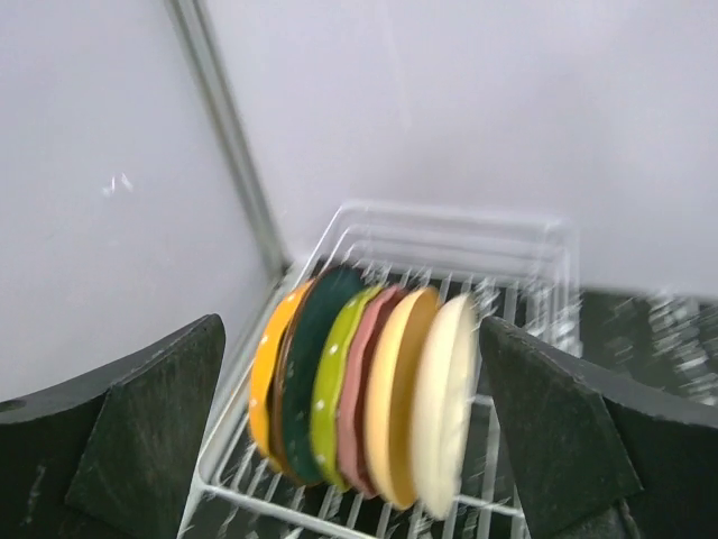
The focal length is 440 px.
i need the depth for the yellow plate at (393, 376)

Approximately 32.7 cm

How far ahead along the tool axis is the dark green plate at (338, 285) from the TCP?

Approximately 17.7 cm

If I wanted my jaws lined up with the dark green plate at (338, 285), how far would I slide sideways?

2.0 cm left

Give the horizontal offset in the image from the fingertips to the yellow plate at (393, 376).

2.6 cm right

